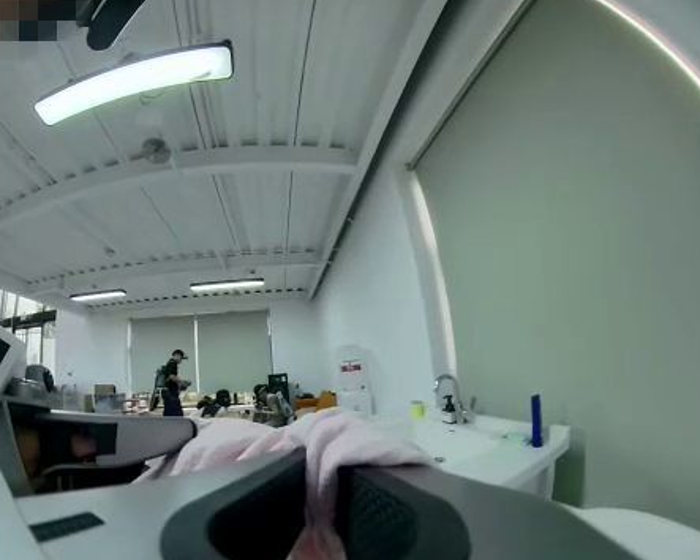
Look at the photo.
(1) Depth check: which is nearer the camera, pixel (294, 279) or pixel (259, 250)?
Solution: pixel (259, 250)
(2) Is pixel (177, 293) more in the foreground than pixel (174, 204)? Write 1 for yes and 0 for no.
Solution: 0
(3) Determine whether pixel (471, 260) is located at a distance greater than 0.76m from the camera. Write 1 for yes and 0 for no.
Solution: 1
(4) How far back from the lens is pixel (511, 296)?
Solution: 1.05m
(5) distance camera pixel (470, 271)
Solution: 1.33m
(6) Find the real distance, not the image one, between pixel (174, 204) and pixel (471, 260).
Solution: 2.77m
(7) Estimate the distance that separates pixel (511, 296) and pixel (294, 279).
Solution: 3.92m
